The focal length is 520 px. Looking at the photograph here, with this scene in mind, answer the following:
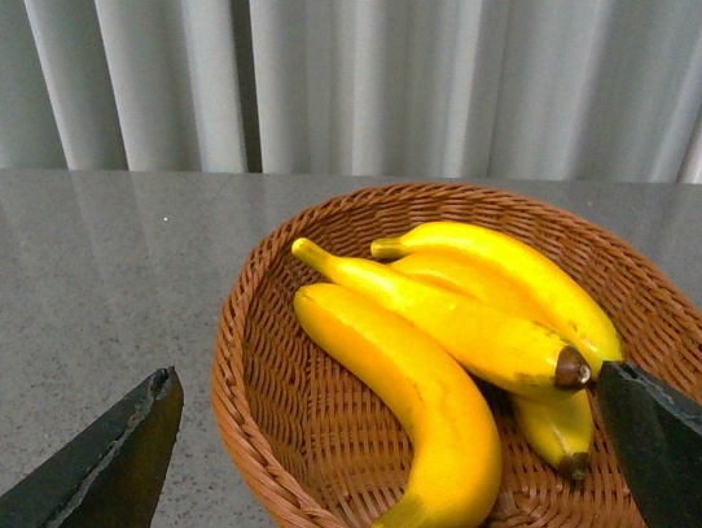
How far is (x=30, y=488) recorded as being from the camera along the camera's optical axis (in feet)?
0.215

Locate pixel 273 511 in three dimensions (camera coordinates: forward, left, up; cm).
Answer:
(17.8, 2.7, -8.6)

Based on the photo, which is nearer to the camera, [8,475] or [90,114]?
[8,475]

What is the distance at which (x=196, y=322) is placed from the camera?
0.374 metres

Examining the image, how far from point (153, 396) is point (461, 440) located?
0.171m

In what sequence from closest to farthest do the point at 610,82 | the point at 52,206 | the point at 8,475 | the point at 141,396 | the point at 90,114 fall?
the point at 141,396 < the point at 8,475 < the point at 52,206 < the point at 610,82 < the point at 90,114

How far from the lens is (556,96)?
1.956 feet

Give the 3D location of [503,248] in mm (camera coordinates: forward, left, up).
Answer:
(375, -109, 11)

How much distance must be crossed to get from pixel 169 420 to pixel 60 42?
63.3cm

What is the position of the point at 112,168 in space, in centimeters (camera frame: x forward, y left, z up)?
(66.8, 31.6, 12.7)

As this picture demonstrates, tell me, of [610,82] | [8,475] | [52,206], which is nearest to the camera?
[8,475]

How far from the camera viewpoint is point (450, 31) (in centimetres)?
56.7

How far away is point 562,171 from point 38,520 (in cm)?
66.2

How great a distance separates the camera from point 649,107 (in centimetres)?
59.5

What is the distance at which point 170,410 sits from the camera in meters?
0.094

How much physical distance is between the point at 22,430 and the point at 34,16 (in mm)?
483

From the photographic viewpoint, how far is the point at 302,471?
25.0 cm

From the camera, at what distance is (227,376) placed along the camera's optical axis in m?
0.235

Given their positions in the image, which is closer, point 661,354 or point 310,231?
point 661,354

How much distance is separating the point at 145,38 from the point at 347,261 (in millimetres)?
414

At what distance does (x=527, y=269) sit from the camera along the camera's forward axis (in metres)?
0.354

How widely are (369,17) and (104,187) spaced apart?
358 millimetres

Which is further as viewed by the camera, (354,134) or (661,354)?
(354,134)
